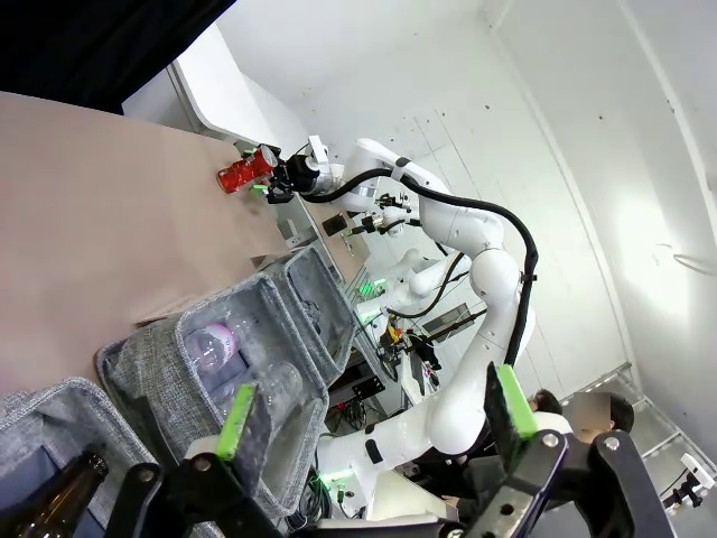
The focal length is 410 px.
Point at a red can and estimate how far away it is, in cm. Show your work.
Position in the image: (262, 161)
Opposite edges: (221, 187), (274, 154)
Apparent size = sqrt((274 - 221)**2 + (187 - 154)**2) = 62 px
Physical size ~ 12.9 cm
Distance = focal length * physical size / apparent size = 410 * 12.9 / 62 = 85.3 cm
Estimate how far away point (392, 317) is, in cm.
219.1
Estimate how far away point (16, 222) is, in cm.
29.2
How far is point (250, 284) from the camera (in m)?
0.51
